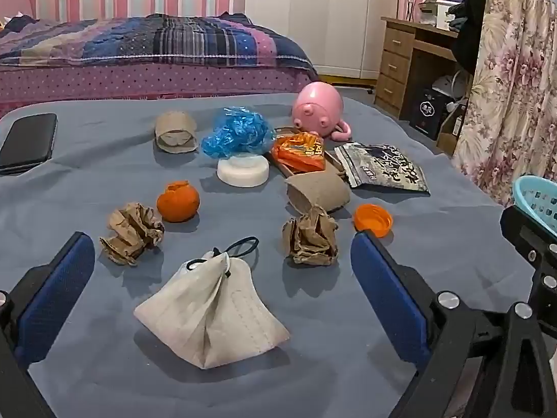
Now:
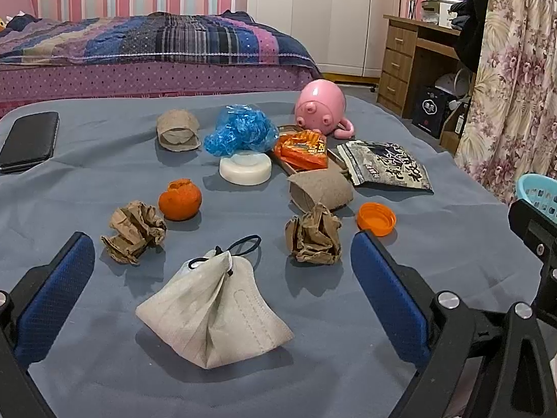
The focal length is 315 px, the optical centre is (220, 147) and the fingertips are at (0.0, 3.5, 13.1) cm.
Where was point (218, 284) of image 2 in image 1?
[215, 285]
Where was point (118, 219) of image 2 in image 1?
[116, 220]
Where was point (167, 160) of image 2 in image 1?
[165, 162]
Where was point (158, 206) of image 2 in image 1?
[156, 208]
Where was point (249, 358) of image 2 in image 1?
[246, 358]
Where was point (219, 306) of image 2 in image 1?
[216, 307]
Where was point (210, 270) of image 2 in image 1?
[208, 272]
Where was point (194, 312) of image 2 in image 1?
[191, 312]
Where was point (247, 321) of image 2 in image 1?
[244, 322]
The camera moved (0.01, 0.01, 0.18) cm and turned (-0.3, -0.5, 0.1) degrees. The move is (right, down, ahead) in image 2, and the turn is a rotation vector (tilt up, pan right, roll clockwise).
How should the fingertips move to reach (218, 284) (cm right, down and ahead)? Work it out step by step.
In image 1: (215, 285)
Lens distortion: small
Without the rotation = (215, 285) rotated by (0.3, 0.5, -0.1) degrees = (218, 283)
Disparity in y = 283 − 284 = -1 px, too small to triangulate
Depth by eye ≈ 19.4 cm
Right of the camera ≈ -0.2 cm
Down from the camera ≈ 9.1 cm
From the fingertips = (right, down, depth) − fingertips = (-0.2, 9.1, 19.4) − (0.0, 3.5, 13.1) = (-0.2, 5.6, 6.3) cm
Between the fingers? no
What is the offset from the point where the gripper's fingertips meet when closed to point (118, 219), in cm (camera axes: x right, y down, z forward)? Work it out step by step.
In image 1: (116, 220)
Lens distortion: small
Without the rotation = (116, 220) rotated by (0.3, 0.5, -0.1) degrees = (119, 218)
Disparity in x = 119 − 118 = 1 px, too small to triangulate
Depth by eye ≈ 23.9 cm
Right of the camera ≈ -8.2 cm
Down from the camera ≈ 5.8 cm
From the fingertips = (right, down, depth) − fingertips = (-8.2, 5.8, 23.9) − (0.0, 3.5, 13.1) = (-8.2, 2.3, 10.8) cm
Between the fingers? no
